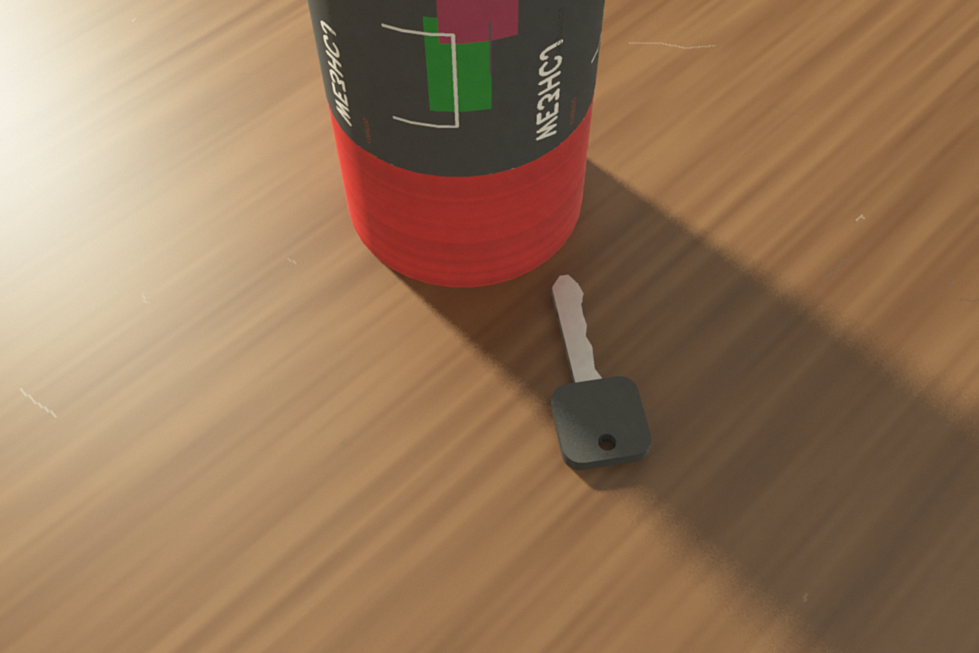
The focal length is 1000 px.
Can you tell me which is farther away, pixel 557,236 or pixel 450,4? pixel 557,236
I'm trying to tell which is farther from the camera, pixel 733,105 or the key at 593,397. pixel 733,105
Could you figure out which of pixel 582,154 and pixel 596,155 is farther away? pixel 596,155
Camera-to-pixel 901,82 range? (in centimetres) Roughly is fine. 28
If I drew a straight line from pixel 557,236 to the key at 593,397, how long would it be? (in centimetres) Roughly is fine. 4
I want to know how far pixel 103,394 is from the camera. (in centimetres) Roughly is fine. 23
